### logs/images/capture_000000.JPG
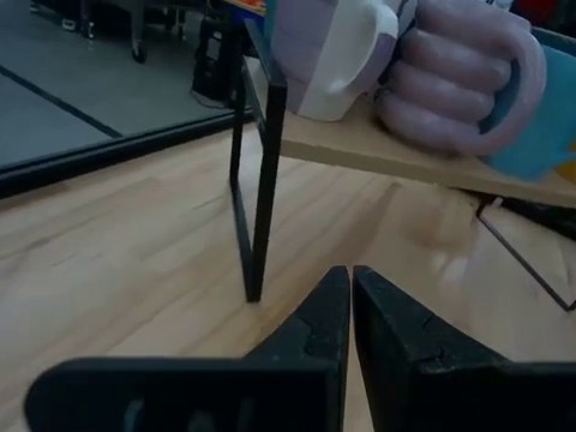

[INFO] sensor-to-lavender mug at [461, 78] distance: 0.259 meters
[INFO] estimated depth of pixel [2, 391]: 0.217 meters
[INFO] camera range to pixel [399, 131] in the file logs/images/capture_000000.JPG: 0.295 meters
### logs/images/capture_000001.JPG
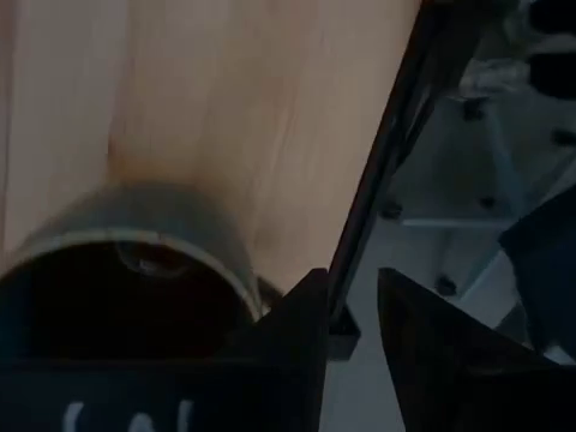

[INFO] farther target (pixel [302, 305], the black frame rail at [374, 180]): the black frame rail at [374, 180]
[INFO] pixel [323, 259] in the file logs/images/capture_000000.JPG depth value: 0.393 meters
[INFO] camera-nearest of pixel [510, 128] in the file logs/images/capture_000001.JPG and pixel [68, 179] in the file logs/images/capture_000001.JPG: pixel [68, 179] in the file logs/images/capture_000001.JPG
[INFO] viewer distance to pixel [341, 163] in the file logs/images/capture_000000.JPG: 0.258 meters
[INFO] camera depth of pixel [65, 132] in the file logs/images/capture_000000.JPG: 2.111 meters
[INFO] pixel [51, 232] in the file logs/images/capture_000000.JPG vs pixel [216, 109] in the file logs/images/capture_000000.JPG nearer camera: pixel [51, 232] in the file logs/images/capture_000000.JPG
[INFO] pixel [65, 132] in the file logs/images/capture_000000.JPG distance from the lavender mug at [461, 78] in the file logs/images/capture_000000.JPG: 2.271 meters
